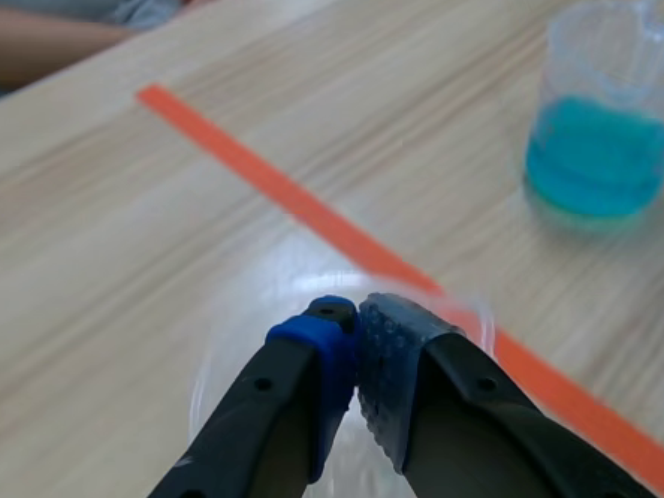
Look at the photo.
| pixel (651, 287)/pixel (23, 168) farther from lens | pixel (23, 168) |
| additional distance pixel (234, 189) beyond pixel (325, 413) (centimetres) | 25 |
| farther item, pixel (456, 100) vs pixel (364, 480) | pixel (456, 100) |
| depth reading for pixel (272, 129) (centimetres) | 39 |
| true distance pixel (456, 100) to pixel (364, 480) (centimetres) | 27 |
